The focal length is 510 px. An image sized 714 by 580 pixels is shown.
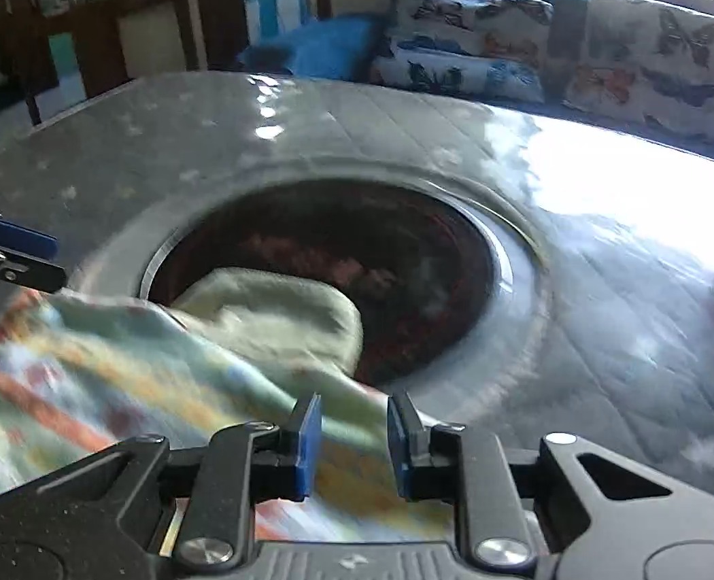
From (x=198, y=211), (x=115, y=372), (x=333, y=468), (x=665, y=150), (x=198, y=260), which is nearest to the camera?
(x=333, y=468)

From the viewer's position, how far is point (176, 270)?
1.084 feet

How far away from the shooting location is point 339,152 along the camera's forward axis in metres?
0.459

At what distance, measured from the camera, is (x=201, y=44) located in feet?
8.345

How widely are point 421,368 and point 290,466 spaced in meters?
0.171

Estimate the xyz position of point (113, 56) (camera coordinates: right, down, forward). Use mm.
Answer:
(-1583, -1518, 2762)

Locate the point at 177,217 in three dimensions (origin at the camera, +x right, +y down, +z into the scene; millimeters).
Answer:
(-144, -58, 384)

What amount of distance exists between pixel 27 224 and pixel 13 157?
0.247 metres

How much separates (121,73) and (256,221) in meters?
3.224

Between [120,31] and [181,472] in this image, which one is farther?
[120,31]

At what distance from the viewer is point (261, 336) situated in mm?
267

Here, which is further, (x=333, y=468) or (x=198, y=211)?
(x=198, y=211)

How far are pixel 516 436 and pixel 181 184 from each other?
353 mm

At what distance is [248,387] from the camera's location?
0.723ft

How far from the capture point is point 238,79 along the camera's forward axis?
69.4 centimetres

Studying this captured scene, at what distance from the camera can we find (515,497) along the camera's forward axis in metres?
0.069

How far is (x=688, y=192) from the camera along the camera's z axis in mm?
380

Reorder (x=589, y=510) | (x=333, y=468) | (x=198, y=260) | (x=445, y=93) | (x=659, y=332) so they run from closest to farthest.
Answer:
(x=589, y=510) → (x=333, y=468) → (x=659, y=332) → (x=198, y=260) → (x=445, y=93)

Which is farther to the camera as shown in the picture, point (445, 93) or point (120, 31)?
point (120, 31)

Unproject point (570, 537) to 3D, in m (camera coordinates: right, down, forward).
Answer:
(0.032, 0.037, 0.065)

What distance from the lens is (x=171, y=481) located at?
8.2 centimetres

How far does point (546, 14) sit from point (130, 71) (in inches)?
103.30

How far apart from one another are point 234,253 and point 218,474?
0.280 meters
